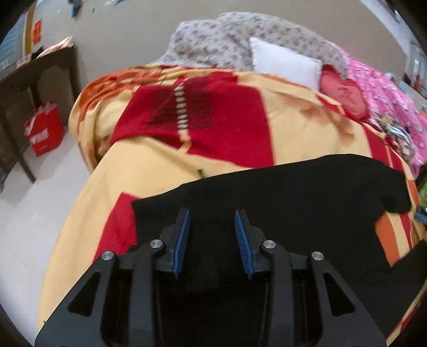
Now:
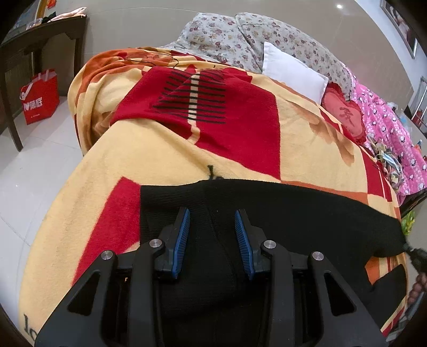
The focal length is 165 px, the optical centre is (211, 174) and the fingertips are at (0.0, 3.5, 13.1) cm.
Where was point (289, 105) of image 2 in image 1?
[277, 96]
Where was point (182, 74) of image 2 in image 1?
[166, 89]
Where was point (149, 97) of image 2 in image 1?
[139, 115]
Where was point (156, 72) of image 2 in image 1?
[142, 91]
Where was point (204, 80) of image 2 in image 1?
[187, 90]
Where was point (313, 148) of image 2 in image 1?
[307, 134]
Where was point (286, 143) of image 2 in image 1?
[277, 134]
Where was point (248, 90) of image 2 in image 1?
[230, 90]
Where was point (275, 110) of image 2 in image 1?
[261, 104]
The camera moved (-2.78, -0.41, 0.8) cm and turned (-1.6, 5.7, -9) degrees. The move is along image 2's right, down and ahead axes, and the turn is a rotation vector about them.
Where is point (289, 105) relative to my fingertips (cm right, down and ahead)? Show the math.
In image 1: (277, 96)
Lens distortion: too large to triangulate
Depth ≈ 22.8 cm
Right of the camera ≈ 12.7 cm
Down from the camera ≈ -11.2 cm
From the fingertips = (right, down, depth) - fingertips = (12.7, -11.2, 22.8) - (0.0, 3.5, 13.1) = (12.7, -14.7, 9.7) cm
Would closing now pinch that exact spot? no
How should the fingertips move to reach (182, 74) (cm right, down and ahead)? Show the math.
In image 1: (166, 89)
Lens distortion: large, but it has little effect on this depth
Without the rotation = (166, 89) rotated by (1.6, -5.7, 9) degrees = (162, 73)
Disparity in x = 162 - 182 = -20 px
Pixels from centre = 162 - 211 = -49 px
Depth = (focal length * move right - pixels from centre * move ahead) / disparity = (165 * (-2.78) - (-49) * 0.8) / (-20) = (-458.7 - (-39.2)) / (-20) = -419.5 / (-20) = 21.0 cm
Right of the camera ≈ -4.3 cm
Down from the camera ≈ -14.8 cm
From the fingertips = (right, down, depth) - fingertips = (-4.3, -14.8, 21.0) - (0.0, 3.5, 13.1) = (-4.3, -18.3, 7.9) cm
Would closing now pinch that exact spot? no
